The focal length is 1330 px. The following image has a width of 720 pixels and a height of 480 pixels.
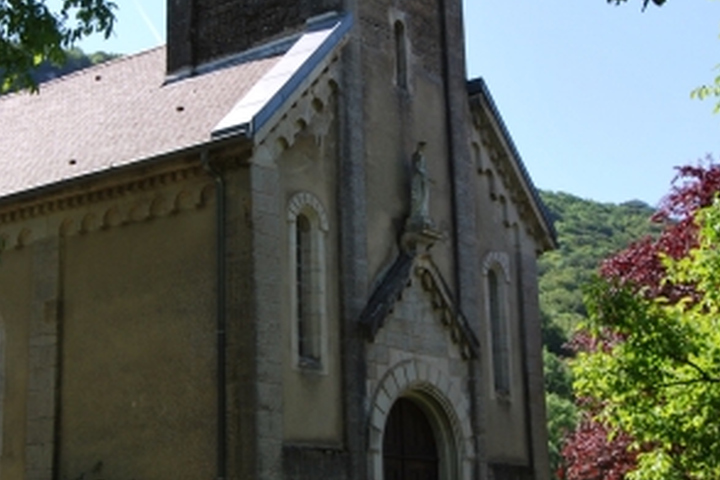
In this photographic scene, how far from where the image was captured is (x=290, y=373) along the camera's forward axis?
17.7 m

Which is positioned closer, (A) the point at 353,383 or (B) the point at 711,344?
(B) the point at 711,344

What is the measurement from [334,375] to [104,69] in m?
9.08

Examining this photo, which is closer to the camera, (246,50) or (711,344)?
(711,344)

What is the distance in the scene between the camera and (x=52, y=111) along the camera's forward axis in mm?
24069

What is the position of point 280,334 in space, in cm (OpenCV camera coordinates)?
(-104, 122, 1758)

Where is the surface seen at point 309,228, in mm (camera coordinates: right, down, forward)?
(-707, -165, 18744)

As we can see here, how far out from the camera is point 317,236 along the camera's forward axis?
18.7 metres

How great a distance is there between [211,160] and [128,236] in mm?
1902

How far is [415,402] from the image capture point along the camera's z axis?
66.9 ft

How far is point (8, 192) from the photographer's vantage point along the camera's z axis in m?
20.3

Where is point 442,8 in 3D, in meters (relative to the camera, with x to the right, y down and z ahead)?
(1.40, -3.95, 22.48)

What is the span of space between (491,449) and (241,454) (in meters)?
5.99

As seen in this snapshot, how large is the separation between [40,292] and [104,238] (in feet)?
4.61

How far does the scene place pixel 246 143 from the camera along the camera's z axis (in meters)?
17.4

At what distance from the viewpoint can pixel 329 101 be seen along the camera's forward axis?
1938 centimetres

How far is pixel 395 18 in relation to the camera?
21.3 meters

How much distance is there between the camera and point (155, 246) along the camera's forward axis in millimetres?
18381

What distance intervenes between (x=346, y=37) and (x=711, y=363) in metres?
7.69

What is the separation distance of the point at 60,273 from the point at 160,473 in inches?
141
